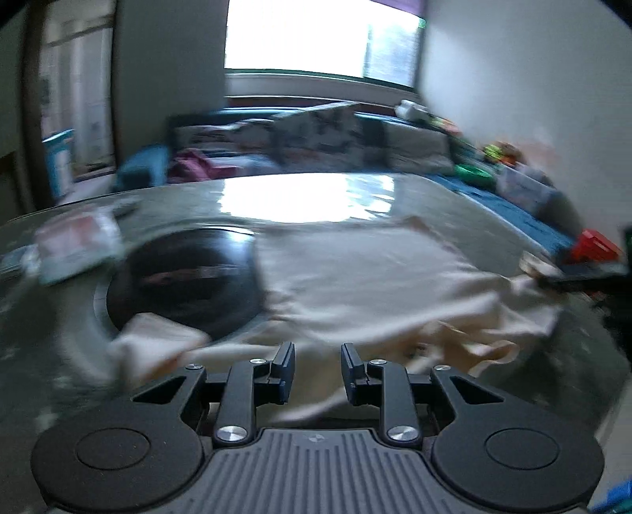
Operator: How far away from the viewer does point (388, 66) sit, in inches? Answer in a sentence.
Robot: Measured from the camera, point (388, 66) is 97.8 inches away.
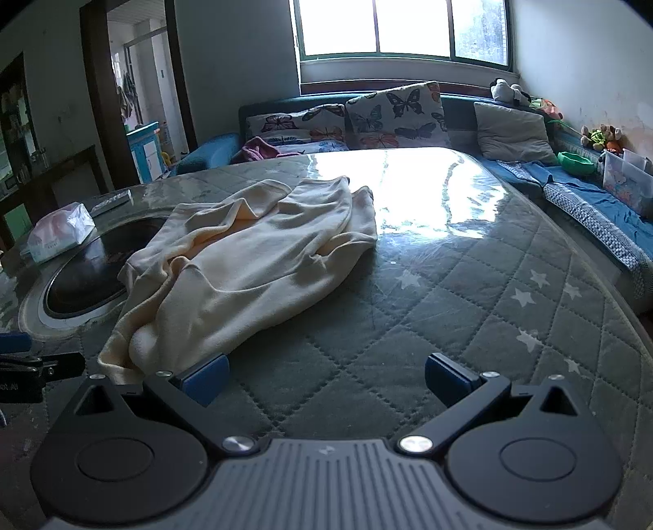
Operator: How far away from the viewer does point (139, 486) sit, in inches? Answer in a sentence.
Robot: Measured from the camera, point (139, 486) is 1.6 inches away.
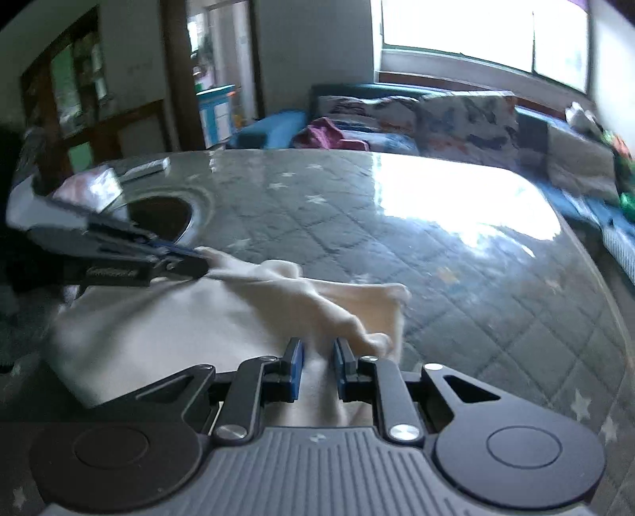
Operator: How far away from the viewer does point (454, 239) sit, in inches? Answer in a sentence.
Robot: Measured from the camera, point (454, 239) is 11.2 inches away.
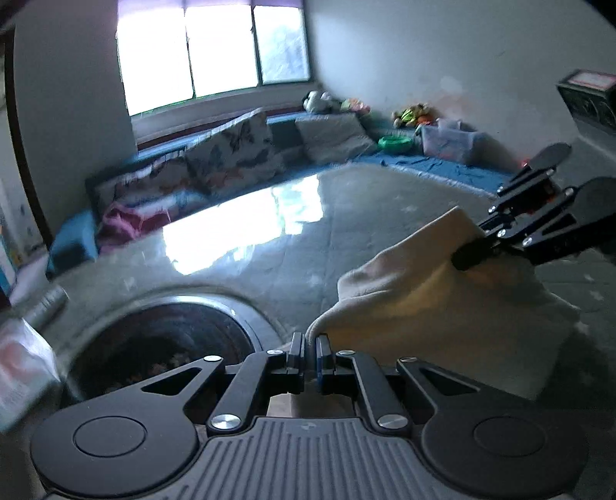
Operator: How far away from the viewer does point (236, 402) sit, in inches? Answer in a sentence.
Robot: Measured from the camera, point (236, 402) is 2.8 inches away.
